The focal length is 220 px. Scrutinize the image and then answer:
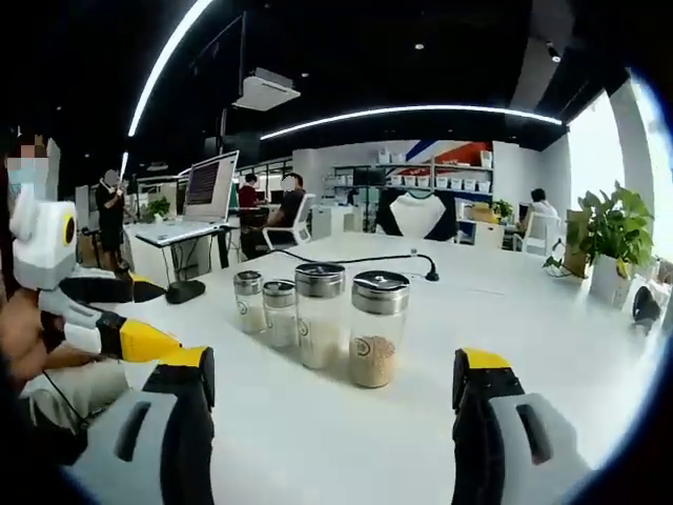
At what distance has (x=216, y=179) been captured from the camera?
68.9cm

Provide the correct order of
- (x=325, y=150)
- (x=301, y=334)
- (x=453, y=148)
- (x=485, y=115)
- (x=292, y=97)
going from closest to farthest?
(x=301, y=334) → (x=292, y=97) → (x=485, y=115) → (x=453, y=148) → (x=325, y=150)

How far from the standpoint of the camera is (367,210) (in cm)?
407.1

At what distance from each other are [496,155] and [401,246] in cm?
477.9

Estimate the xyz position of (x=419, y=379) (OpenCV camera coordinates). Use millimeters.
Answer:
(103, 153, 220)

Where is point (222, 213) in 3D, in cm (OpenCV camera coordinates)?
(-36.5, -12.7, 65.8)

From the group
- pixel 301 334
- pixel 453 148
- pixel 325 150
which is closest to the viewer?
pixel 301 334

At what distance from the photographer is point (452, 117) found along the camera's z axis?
367.6cm

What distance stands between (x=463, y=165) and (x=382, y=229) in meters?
4.259

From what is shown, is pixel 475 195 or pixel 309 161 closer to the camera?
pixel 475 195

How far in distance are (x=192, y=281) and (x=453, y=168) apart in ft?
17.407

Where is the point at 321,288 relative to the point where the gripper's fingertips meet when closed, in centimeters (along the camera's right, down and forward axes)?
(-2.4, -1.8, 9.3)

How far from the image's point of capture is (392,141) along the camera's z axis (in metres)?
5.018

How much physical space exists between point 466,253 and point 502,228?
2.038 metres

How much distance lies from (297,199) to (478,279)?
6.091ft

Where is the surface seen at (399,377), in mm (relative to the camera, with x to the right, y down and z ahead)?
(79, 151, 228)

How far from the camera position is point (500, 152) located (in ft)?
11.590

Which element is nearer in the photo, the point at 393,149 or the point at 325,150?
the point at 393,149

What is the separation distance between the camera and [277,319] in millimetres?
268

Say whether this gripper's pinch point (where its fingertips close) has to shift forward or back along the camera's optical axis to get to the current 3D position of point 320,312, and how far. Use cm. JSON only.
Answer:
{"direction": "forward", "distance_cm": 9.9}

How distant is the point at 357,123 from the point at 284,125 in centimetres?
181.4

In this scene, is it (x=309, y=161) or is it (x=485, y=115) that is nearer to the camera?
(x=485, y=115)

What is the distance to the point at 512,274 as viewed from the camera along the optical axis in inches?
21.82

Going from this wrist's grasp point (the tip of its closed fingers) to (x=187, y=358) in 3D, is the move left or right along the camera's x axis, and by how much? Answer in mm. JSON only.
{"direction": "left", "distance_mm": 84}

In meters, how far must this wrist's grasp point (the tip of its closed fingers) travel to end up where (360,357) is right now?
0.096

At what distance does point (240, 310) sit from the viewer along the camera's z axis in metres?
0.303

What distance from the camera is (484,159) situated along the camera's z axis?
376.4cm
